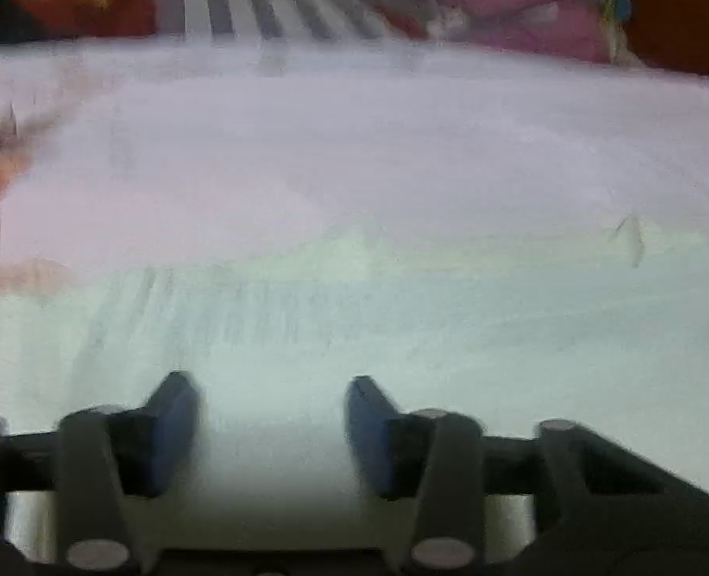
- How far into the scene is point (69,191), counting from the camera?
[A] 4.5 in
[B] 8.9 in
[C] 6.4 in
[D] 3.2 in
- B
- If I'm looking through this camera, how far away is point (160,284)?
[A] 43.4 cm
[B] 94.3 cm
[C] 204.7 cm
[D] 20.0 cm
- D
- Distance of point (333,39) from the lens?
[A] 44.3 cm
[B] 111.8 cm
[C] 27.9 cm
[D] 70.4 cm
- B
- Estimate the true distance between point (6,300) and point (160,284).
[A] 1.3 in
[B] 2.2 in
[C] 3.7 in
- B
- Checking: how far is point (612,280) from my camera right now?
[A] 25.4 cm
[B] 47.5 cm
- A
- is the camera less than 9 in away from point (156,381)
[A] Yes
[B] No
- A
